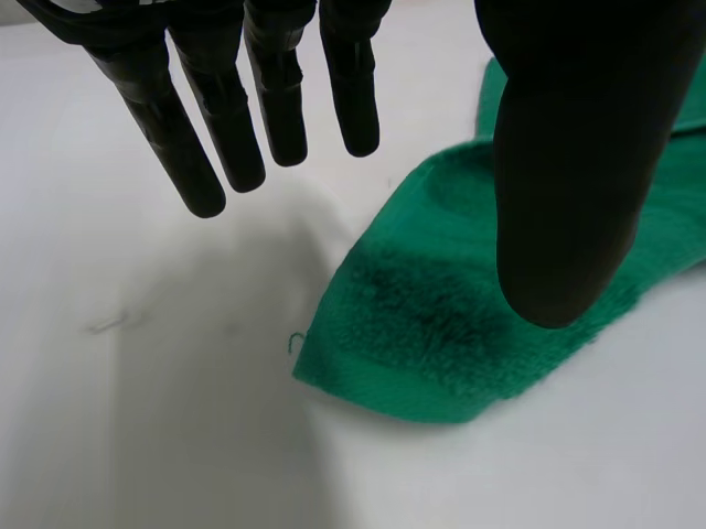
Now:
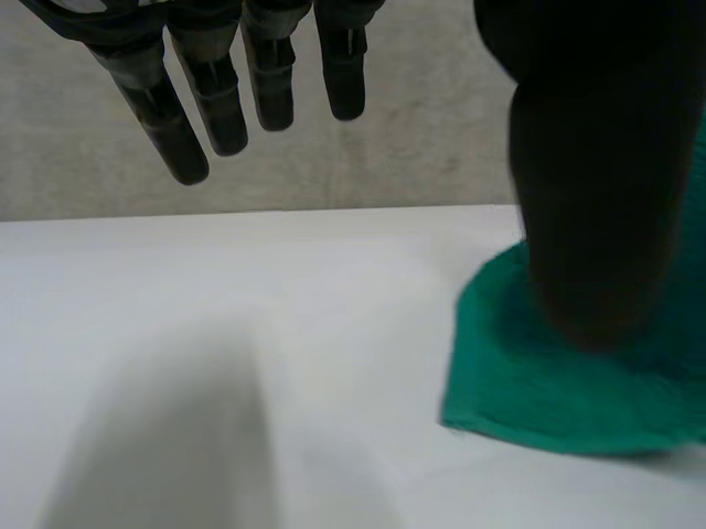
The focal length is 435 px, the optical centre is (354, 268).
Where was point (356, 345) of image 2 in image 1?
[409, 104]
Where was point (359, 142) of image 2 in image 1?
out of view
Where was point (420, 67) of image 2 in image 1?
out of view
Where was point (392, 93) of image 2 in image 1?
out of view
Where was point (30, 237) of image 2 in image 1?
[45, 39]
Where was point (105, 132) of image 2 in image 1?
out of view
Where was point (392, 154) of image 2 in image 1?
out of view
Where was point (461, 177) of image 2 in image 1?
out of view
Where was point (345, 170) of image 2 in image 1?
out of view
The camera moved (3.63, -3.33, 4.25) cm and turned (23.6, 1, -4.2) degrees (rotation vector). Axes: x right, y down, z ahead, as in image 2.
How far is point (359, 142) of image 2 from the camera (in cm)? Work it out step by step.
Same point in image 1: out of view, so can't triangulate
Depth ≈ 68.6 cm
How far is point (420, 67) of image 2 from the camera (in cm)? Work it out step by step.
Same point in image 1: out of view, so can't triangulate
Depth ≈ 67.3 cm
